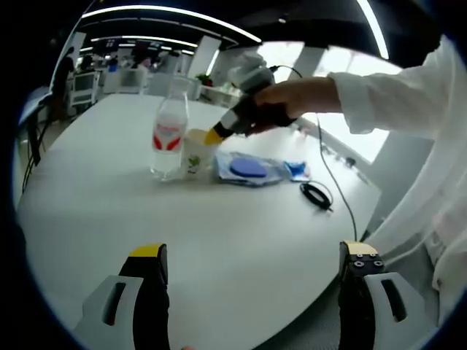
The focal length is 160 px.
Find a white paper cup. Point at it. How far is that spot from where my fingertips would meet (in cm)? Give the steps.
Where the fingertips would meet: at (245, 239), depth ≈ 12.4 cm
White paper cup: at (197, 154), depth ≈ 26.1 cm
Forward = object depth - fingertip depth = 26.1 - 12.4 = 13.7 cm
Right of the fingertips ≈ -8.8 cm
Down from the fingertips ≈ -9.4 cm
Straight-line distance = sqrt(forward^2 + right^2 + down^2) = sqrt(13.7^2 + (-8.8)^2 + (-9.4)^2) = 18.8 cm
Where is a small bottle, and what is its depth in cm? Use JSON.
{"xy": [171, 123], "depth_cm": 19.7}
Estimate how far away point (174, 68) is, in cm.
185.9
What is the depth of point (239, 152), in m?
0.49
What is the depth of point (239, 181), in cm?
34.1
